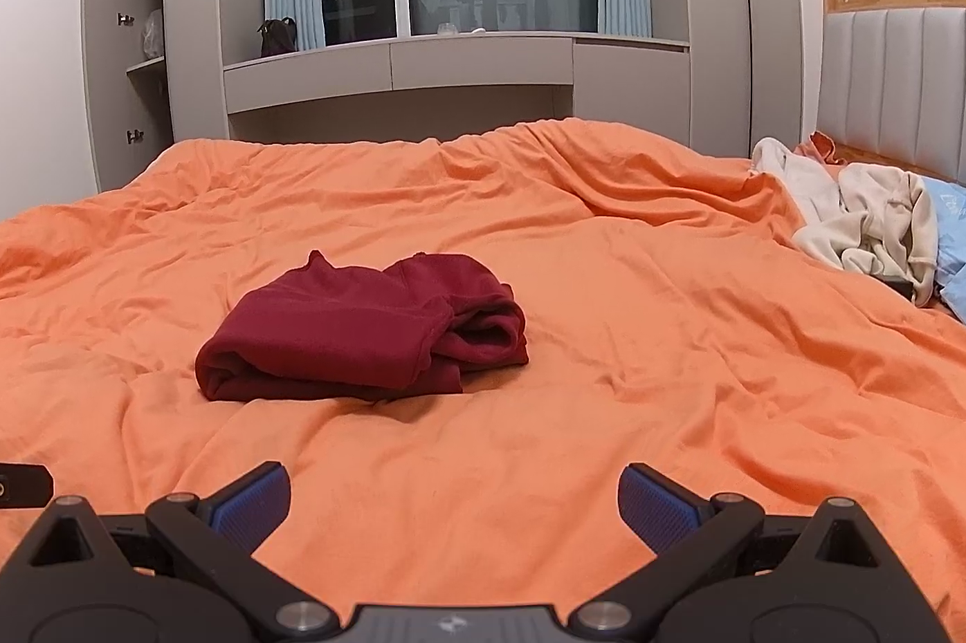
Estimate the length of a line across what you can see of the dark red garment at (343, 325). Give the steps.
Real size ≈ 23.7 cm
Endpoints: (220, 326), (524, 324)
Size in the image = √((524 - 220)² + (326 - 324)²) = 304 px
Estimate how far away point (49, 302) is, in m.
0.60
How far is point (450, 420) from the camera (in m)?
0.33
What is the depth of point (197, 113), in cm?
179.6
